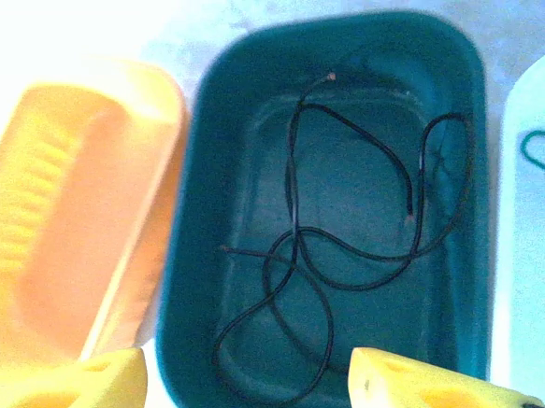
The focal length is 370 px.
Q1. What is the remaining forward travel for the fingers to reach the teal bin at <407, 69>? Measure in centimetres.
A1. It's 18.6 centimetres.

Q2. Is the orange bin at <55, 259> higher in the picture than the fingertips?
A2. Yes.

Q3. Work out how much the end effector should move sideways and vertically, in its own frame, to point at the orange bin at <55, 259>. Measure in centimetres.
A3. Go 16.9 centimetres left and 9.3 centimetres down.

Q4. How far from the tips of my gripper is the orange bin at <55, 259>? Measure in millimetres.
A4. Looks like 287 millimetres.

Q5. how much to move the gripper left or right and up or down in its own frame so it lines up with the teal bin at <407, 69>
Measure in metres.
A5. Shift 0.104 metres right and 0.062 metres up.

